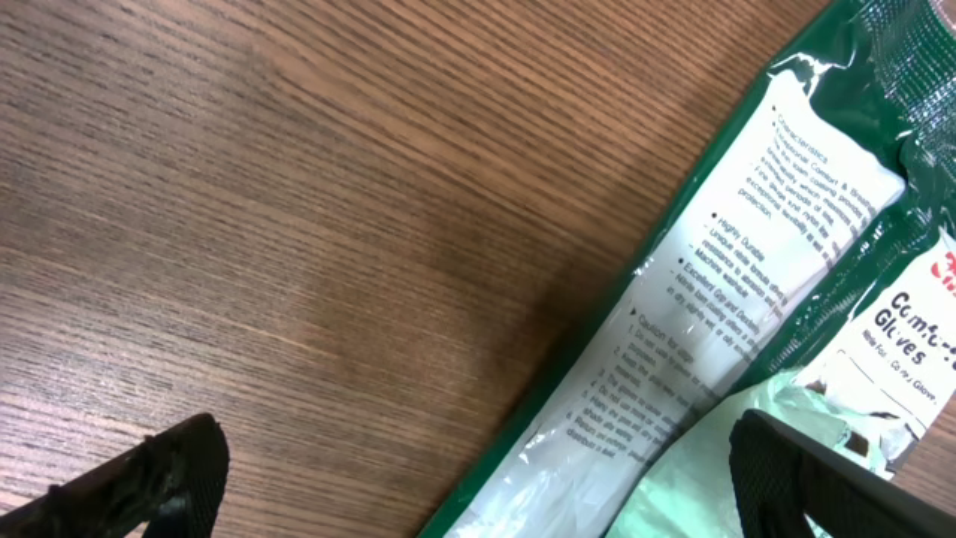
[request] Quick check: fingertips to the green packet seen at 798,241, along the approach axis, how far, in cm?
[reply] 6.7 centimetres
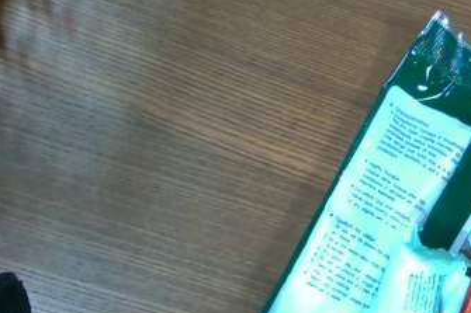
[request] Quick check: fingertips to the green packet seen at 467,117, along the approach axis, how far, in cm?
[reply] 15.5 centimetres
